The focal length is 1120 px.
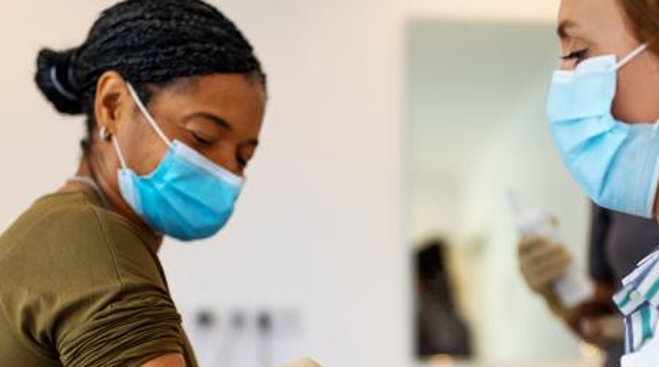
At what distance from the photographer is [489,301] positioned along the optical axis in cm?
368

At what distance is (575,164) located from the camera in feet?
3.81

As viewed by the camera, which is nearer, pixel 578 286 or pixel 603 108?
pixel 603 108

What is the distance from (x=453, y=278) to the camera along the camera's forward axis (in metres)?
3.67

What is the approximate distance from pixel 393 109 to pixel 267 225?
1.84 ft

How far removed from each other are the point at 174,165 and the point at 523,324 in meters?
2.46

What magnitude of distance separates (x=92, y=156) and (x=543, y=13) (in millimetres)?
2655

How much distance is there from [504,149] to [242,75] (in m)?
2.42

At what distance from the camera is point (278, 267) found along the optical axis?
3618 millimetres

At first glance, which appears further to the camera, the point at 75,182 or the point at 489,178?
the point at 489,178

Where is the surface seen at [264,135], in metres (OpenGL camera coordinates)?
(-0.21, 0.15, -3.64)

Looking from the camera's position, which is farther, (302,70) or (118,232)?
(302,70)

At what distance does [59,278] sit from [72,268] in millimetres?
16

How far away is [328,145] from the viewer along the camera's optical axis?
144 inches

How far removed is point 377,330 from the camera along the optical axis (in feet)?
11.9

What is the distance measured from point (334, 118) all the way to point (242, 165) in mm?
2203

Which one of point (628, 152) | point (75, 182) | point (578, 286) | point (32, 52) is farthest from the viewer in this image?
point (32, 52)

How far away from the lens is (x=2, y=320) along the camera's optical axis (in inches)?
46.3

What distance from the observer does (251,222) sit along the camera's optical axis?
361cm

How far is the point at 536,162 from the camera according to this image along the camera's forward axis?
3697mm

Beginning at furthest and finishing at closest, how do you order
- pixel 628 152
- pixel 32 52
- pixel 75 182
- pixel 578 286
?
pixel 32 52 → pixel 578 286 → pixel 75 182 → pixel 628 152

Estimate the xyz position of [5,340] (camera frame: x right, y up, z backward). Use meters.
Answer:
(-0.33, -0.16, -1.17)

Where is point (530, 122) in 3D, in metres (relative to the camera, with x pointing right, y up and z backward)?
(0.67, 0.20, -3.74)
